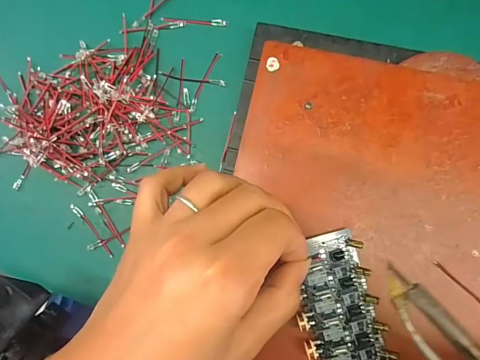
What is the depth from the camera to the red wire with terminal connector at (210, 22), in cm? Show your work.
Edge pixels: (161, 20), (227, 22)
Physical size parallel to the image plane ≈ 4.8 cm
Size in pixels = √((227 − 161)² + (22 − 20)²) = 66 px
Focal length ≈ 340 px
Depth = focal length × physical size ÷ size in pixels = 340 × 4.8 ÷ 66 = 24.7 cm
